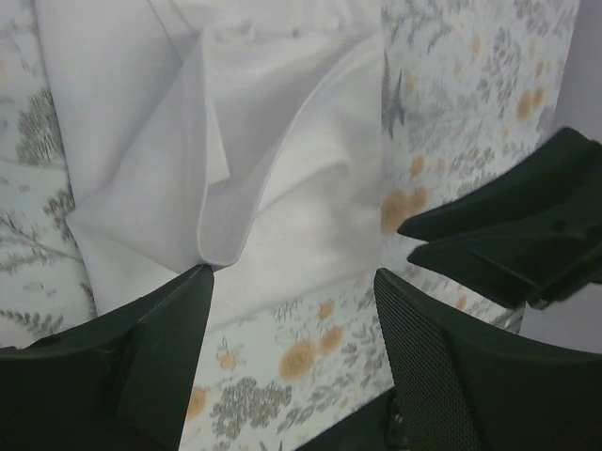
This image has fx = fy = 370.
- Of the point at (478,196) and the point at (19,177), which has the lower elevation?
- the point at (19,177)
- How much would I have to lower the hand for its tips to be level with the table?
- 11.5 centimeters
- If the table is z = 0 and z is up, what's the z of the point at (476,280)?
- 12.6 centimeters
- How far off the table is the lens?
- 22.3 centimeters
